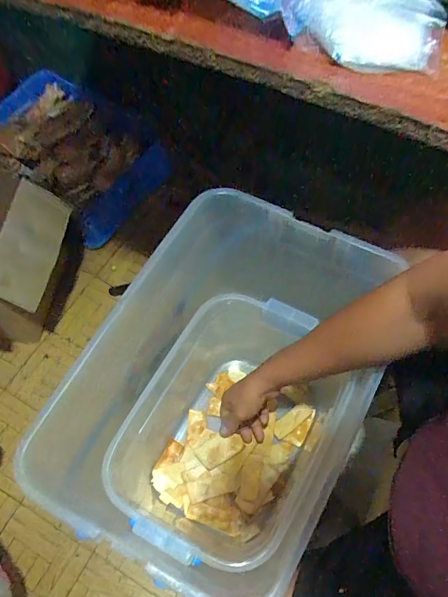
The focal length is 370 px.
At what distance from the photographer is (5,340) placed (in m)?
1.051

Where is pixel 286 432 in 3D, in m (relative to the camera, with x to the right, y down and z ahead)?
(0.110, 0.240, 0.605)

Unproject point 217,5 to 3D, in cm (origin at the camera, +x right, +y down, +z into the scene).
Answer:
(-0.3, -24.3, 41.1)

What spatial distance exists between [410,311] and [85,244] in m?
1.032

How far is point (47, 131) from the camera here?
4.078 ft

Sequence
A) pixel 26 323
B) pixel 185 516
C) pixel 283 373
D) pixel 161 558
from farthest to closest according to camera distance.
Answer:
pixel 26 323, pixel 185 516, pixel 283 373, pixel 161 558

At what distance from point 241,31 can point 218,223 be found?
224mm

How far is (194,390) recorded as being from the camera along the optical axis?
677mm

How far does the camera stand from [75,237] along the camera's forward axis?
118.4 cm

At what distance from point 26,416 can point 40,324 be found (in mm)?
252

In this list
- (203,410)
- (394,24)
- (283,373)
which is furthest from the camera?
(203,410)

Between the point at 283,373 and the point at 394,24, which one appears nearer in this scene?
the point at 394,24

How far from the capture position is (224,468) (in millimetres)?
568

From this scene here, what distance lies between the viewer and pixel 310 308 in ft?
2.094

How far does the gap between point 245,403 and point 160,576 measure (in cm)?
24.2

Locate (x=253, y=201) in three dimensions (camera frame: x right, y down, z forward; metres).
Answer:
(0.044, -0.118, 0.574)

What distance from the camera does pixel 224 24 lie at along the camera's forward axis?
16.48 inches

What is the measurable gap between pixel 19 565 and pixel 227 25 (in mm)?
1047

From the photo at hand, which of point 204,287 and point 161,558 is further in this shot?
point 204,287

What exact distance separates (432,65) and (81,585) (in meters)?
1.058

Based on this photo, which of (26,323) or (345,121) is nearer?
(345,121)

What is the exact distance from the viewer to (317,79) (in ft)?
1.283

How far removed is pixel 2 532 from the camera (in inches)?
31.42
